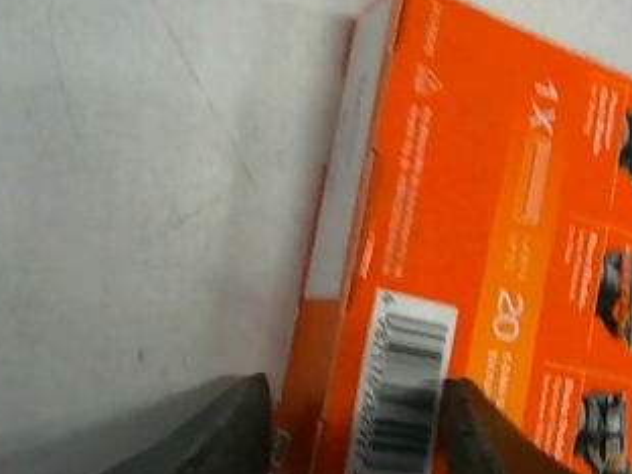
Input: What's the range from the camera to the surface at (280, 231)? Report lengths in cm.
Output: 16.2 centimetres
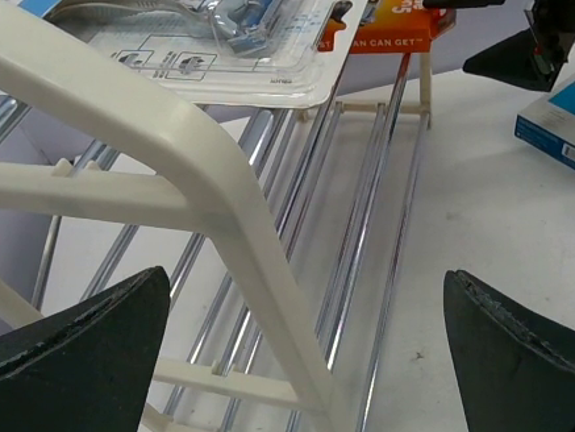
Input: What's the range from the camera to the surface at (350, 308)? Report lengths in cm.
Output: 51.9 centimetres
